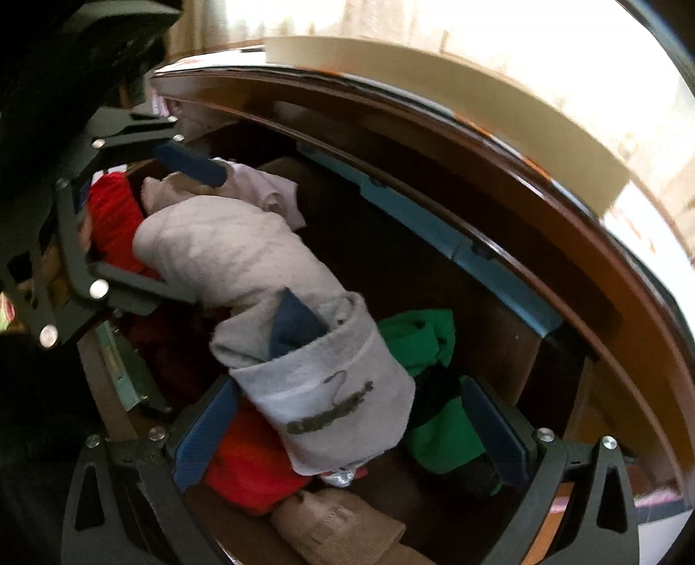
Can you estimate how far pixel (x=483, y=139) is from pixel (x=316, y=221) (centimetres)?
~17.8 centimeters
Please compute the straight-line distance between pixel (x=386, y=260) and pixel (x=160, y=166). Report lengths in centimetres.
~23.0 centimeters
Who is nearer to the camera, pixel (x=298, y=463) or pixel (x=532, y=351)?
pixel (x=298, y=463)
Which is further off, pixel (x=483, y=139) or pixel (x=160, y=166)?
pixel (x=160, y=166)
